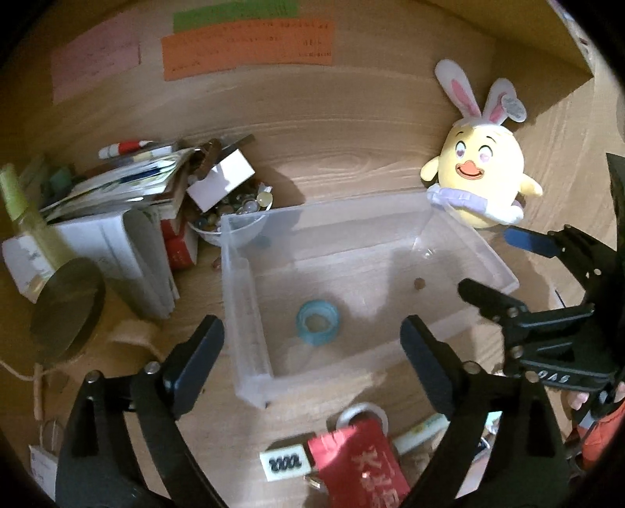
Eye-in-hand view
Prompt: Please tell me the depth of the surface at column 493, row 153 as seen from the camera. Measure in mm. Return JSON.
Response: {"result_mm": 247}

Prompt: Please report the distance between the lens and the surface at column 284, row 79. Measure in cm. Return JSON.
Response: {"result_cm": 23.8}

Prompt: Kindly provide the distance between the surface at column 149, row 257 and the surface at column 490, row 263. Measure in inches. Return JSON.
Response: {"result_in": 13.4}

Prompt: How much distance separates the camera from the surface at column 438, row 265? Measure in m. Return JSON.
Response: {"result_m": 0.284}

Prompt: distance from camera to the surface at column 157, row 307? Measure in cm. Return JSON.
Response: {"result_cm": 19.9}

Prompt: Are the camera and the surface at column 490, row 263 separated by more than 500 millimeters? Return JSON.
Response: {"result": false}

